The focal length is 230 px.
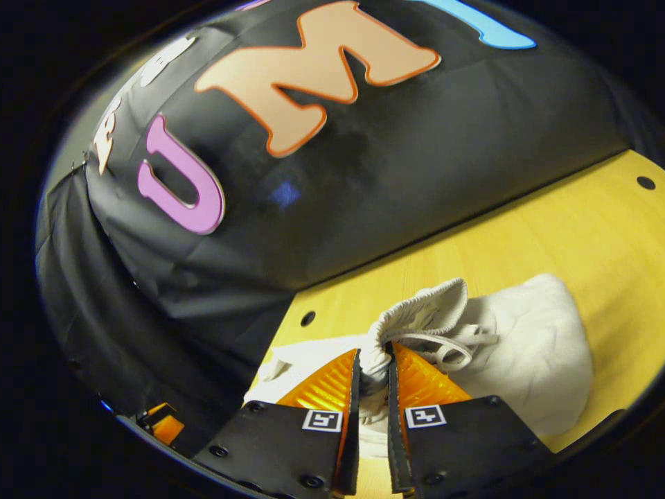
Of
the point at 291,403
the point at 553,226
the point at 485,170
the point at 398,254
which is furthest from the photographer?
the point at 398,254

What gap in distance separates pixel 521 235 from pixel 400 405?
389mm

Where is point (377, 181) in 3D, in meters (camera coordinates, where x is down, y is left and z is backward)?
(-0.161, -0.090, -0.433)

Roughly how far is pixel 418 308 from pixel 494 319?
10.7 cm

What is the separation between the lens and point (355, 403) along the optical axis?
0.237 ft

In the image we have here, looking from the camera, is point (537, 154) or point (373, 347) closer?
point (373, 347)

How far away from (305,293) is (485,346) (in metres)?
0.586

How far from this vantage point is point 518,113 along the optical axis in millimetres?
248

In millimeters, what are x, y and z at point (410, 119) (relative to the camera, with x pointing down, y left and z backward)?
(-278, -133, -332)

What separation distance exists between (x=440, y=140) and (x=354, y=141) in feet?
0.558

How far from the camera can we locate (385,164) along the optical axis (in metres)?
0.406

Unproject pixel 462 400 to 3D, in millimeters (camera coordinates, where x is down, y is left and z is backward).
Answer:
(72, -50, -60)

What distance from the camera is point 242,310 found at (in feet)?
2.385

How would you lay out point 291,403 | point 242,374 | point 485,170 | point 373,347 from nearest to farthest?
point 291,403 → point 373,347 → point 485,170 → point 242,374

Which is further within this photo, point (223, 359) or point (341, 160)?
point (223, 359)

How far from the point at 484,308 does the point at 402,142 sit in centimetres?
35.8

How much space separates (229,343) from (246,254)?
51.9 centimetres

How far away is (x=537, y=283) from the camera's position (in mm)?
164

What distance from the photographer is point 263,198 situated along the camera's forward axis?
1.555ft

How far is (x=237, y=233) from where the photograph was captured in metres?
0.541

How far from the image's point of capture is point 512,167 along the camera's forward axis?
0.324 metres

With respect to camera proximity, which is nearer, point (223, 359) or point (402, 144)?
point (402, 144)

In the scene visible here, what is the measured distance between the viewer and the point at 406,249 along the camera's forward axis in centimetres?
52.2
